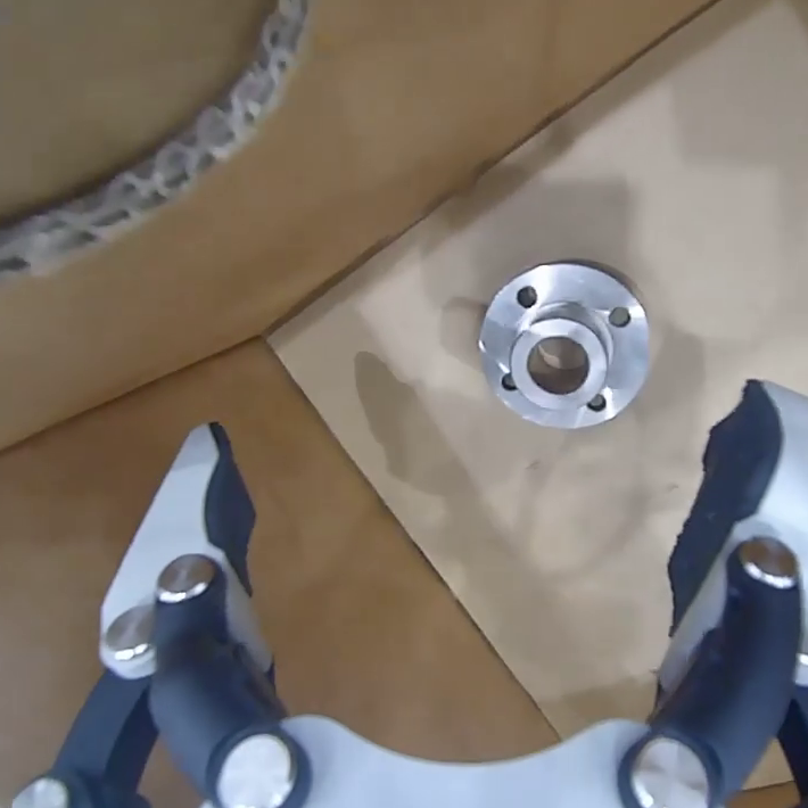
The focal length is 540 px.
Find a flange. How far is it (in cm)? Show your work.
Pixel: (567, 336)
Edges: (479, 345), (648, 345)
Size in the image = 648 - 479 = 169 px
Real size: about 5.5 cm
Distance = focal length * real size / size in the image = 540 * 5.5 / 169 = 17.6 cm
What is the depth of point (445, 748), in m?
0.194
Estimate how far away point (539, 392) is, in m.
0.182
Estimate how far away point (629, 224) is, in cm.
16.6
